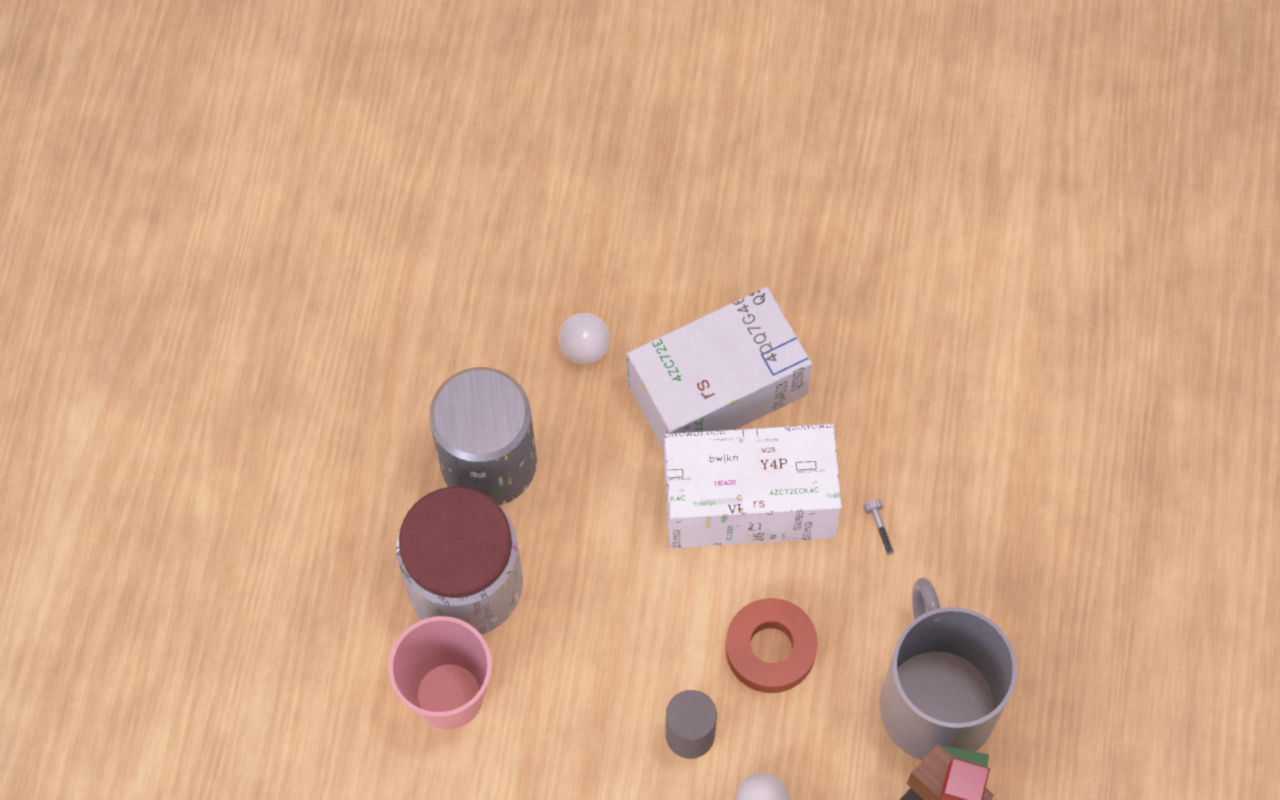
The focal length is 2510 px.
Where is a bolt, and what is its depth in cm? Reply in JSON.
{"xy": [874, 510], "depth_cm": 189.9}
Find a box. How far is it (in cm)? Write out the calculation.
Pixel: (720, 369)
Edge pixels: (641, 409), (796, 336)
Size in the image = √((796 − 641)² + (409 − 336)²) = 171 px
True size ≈ 13.0 cm
Distance = focal length × true size ÷ size in the image = 2510 × 13.0 ÷ 171 = 190.8 cm
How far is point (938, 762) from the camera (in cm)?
170.8
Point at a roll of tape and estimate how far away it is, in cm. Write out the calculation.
Pixel: (778, 620)
Edge pixels: (771, 598), (771, 692)
Size in the image = 692 − 598 = 94 px
True size ≈ 7.1 cm
Distance = focal length × true size ÷ size in the image = 2510 × 7.1 ÷ 94 = 189.6 cm
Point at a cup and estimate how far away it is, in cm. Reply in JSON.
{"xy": [441, 671], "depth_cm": 186.1}
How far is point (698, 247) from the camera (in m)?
1.990
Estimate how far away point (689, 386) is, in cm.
187.6
